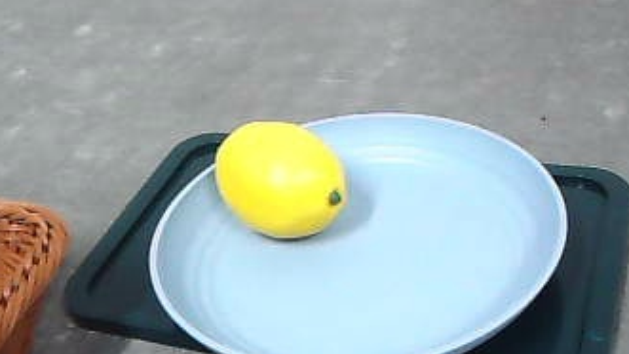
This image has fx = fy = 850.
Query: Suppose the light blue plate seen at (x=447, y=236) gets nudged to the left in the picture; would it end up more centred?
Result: Yes
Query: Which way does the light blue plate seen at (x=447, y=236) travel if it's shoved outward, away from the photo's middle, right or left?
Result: Right
